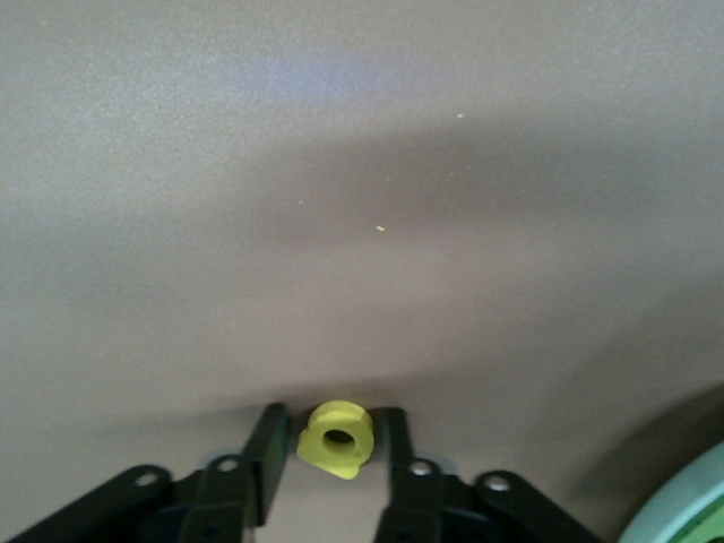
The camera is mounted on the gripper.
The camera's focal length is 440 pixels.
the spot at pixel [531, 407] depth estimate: 15.4 cm
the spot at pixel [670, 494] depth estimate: 14.2 cm
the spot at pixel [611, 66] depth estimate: 12.2 cm
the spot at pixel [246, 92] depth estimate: 12.6 cm
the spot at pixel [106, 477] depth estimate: 16.7 cm
